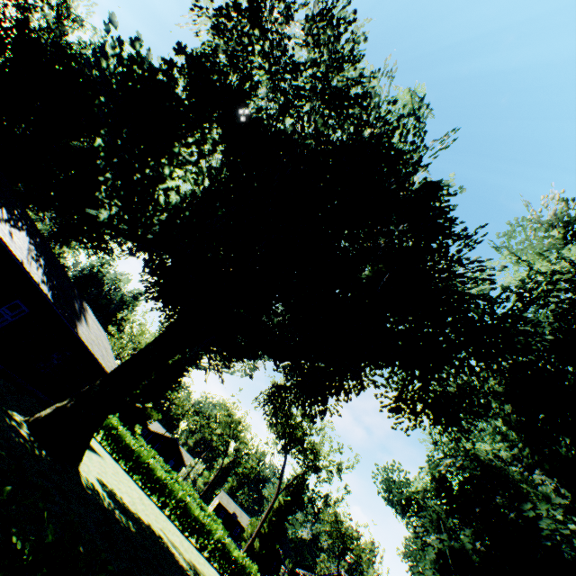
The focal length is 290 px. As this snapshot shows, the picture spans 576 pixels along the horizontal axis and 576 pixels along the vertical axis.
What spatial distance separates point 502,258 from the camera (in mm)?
17984

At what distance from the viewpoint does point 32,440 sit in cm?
1077

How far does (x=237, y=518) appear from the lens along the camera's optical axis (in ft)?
230

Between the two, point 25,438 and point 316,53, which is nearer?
point 25,438

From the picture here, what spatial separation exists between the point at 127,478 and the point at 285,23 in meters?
30.8

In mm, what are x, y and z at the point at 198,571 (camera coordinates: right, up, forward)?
(-5169, -16339, 16625)

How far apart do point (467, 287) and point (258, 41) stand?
58.3 feet

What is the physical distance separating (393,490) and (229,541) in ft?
48.9

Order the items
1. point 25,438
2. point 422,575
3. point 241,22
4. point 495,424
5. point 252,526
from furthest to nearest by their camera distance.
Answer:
point 252,526 > point 422,575 > point 495,424 > point 241,22 > point 25,438

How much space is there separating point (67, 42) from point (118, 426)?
32511 millimetres

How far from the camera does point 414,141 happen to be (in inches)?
637

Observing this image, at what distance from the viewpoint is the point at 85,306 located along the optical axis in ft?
73.1

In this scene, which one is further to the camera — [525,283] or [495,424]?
[495,424]

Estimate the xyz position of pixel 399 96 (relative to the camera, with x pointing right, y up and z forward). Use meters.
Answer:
(7.51, 12.92, 19.45)

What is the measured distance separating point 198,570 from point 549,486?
2354 centimetres

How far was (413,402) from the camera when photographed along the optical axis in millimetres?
17281

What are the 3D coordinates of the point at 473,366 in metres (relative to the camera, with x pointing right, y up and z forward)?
(10.28, -4.36, 15.94)

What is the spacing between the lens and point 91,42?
25062 millimetres

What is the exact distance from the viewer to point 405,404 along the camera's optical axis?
57.2 feet

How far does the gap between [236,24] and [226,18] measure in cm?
54

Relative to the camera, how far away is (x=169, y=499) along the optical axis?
24.0 meters

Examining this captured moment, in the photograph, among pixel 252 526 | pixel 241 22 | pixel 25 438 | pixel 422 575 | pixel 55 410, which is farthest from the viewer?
pixel 252 526

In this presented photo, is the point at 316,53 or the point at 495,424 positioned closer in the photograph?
the point at 316,53
